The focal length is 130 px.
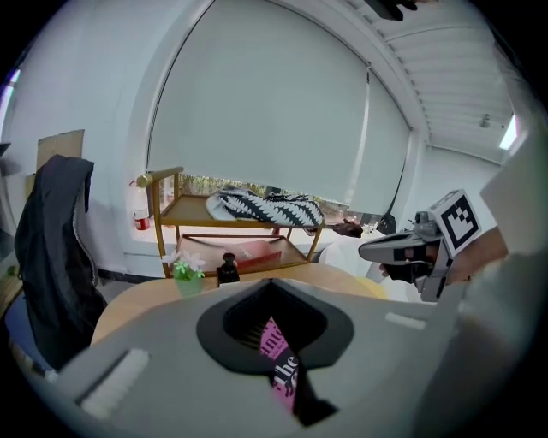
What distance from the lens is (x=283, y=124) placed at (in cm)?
77.0

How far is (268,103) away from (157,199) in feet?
2.81

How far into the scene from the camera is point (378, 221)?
202.4 cm

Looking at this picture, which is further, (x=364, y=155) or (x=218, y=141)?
(x=364, y=155)

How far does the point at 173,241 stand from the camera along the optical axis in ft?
2.04

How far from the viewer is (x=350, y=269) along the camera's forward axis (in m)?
0.96

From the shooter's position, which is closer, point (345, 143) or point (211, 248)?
point (211, 248)

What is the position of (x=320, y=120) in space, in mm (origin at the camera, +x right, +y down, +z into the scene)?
(403, -774, 843)

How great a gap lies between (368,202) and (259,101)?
170.6cm

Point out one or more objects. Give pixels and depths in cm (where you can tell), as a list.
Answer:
- book (276, 346)
- wooden shelf (171, 220): 31.3 cm
- striped blanket (265, 208): 40.8 cm

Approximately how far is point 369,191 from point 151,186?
197.4 cm

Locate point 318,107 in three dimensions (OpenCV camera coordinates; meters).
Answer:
(0.385, -0.868, 0.796)

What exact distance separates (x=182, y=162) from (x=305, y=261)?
0.89 metres

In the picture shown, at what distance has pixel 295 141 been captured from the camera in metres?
0.85

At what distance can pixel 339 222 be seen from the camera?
57.94 inches

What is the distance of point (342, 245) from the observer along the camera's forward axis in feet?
3.32

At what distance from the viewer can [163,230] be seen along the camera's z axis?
0.68 m

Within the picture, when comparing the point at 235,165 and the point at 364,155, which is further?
the point at 364,155
